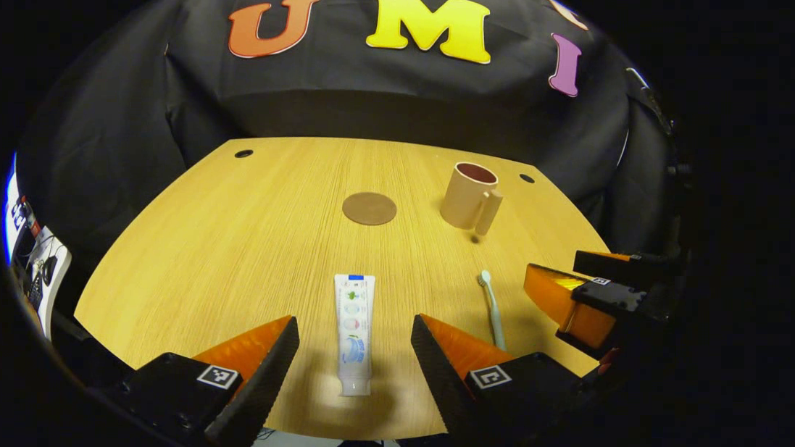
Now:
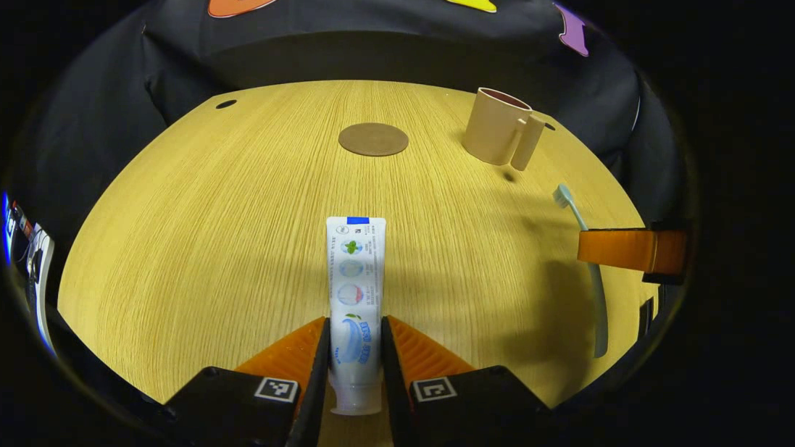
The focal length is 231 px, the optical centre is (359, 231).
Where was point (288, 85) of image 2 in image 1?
[299, 139]
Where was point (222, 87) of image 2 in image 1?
[239, 131]
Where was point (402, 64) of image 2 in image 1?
[400, 125]
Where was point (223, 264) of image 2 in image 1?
[258, 301]
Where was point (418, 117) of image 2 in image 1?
[407, 184]
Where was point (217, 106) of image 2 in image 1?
[235, 154]
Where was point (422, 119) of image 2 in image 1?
[411, 187]
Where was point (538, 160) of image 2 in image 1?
[505, 219]
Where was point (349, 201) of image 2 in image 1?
[349, 262]
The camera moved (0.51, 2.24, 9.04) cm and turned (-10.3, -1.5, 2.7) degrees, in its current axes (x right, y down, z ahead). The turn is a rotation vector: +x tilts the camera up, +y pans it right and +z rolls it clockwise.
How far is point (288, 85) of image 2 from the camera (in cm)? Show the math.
Same point in image 1: (299, 139)
Lens distortion: too large to triangulate
Estimated depth ≈ 44.3 cm
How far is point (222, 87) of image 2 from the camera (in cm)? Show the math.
Same point in image 1: (239, 131)
Lens distortion: too large to triangulate
Estimated depth ≈ 43.2 cm
